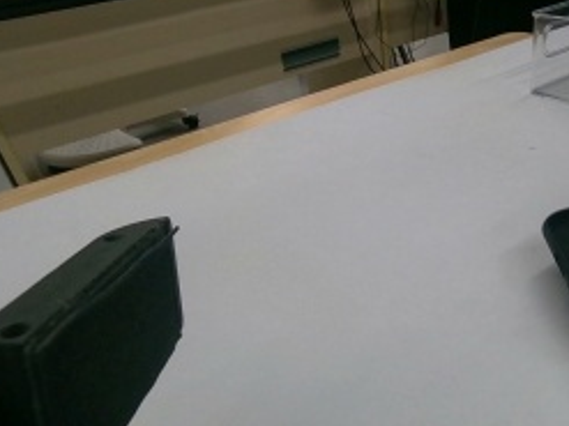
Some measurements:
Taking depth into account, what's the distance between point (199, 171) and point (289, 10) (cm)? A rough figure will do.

126 centimeters

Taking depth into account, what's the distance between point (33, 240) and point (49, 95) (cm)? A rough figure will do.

113 centimeters

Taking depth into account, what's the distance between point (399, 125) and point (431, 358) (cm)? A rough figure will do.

26 centimeters

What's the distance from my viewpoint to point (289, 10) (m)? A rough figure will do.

1.53 meters

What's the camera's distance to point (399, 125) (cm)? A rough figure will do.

43 centimeters

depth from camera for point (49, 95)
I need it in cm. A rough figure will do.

137 centimeters

